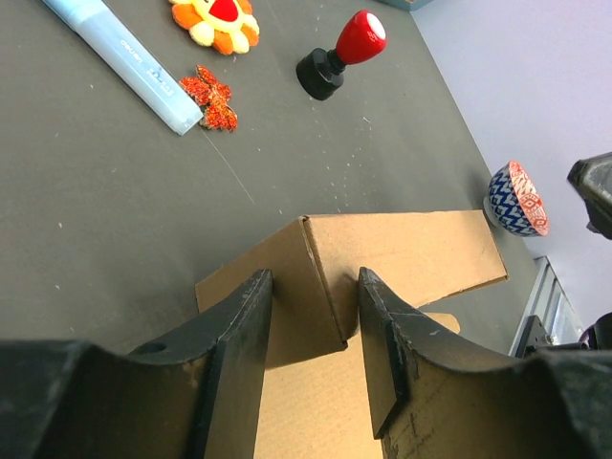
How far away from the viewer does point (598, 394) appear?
31 millimetres

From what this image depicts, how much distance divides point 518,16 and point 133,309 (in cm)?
70.1

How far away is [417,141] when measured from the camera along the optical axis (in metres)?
0.47

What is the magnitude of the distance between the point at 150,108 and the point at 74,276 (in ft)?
0.34

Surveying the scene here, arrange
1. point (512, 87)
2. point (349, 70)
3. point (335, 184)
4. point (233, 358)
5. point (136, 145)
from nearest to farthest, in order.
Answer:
point (233, 358), point (136, 145), point (335, 184), point (349, 70), point (512, 87)

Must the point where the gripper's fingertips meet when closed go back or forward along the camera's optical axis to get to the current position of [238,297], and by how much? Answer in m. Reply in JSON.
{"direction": "back", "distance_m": 0.040}

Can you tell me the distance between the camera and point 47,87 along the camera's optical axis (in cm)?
18.0

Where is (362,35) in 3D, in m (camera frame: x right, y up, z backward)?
(0.041, 0.152, -0.291)

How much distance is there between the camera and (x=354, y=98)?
1.285 ft

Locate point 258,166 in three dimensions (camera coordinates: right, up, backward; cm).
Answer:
(-3.7, 4.4, -26.2)

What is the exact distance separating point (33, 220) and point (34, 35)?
98mm

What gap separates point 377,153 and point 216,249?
0.23 meters

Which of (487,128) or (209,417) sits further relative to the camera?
(487,128)

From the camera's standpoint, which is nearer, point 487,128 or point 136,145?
point 136,145

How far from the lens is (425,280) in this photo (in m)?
0.18

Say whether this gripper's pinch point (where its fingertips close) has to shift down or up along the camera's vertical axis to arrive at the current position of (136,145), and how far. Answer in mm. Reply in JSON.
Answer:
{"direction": "up", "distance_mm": 65}

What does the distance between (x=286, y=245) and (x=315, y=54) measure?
0.784 ft

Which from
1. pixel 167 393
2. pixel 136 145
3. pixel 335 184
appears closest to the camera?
pixel 167 393

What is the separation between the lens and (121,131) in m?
0.20

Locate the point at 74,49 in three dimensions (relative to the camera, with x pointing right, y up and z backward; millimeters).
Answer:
(-126, 96, -196)

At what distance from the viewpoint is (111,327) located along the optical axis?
0.16 m

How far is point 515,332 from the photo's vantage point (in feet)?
1.57

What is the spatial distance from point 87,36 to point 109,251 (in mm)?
116

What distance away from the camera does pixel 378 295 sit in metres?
0.11

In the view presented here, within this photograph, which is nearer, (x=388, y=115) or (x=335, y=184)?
(x=335, y=184)

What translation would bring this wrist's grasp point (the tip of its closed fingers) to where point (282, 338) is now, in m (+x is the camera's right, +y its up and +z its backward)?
(-0.013, -0.025, -0.003)

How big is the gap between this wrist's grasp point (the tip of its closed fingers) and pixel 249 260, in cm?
3.2
